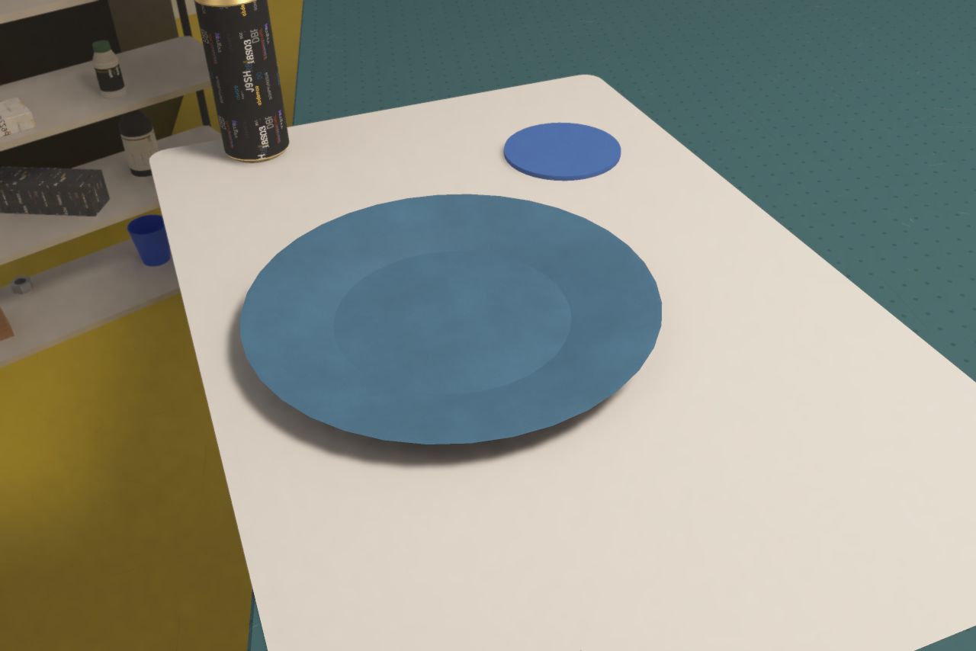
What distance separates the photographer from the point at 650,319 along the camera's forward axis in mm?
577

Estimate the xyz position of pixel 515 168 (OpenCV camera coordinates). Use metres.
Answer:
(0.022, -0.125, 0.765)

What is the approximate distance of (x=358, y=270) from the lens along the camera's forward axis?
64.4cm

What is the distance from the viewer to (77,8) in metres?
2.183

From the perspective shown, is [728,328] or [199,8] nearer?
[728,328]

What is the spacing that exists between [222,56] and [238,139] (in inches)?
2.68

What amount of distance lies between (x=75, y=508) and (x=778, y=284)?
135.1 cm

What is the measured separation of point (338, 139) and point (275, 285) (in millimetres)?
237

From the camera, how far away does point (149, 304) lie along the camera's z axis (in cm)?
205.8

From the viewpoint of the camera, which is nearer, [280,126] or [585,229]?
[585,229]

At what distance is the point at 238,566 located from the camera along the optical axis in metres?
1.500

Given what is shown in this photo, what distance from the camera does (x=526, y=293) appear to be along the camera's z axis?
62.3 centimetres

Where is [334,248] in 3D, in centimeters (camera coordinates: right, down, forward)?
(-10.4, -5.2, 65.3)

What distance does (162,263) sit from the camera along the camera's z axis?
2160 mm

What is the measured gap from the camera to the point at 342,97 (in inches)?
34.75

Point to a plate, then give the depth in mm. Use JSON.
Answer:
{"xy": [451, 319], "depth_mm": 603}

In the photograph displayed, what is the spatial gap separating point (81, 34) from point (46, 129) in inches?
22.86

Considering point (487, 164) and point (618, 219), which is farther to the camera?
point (487, 164)
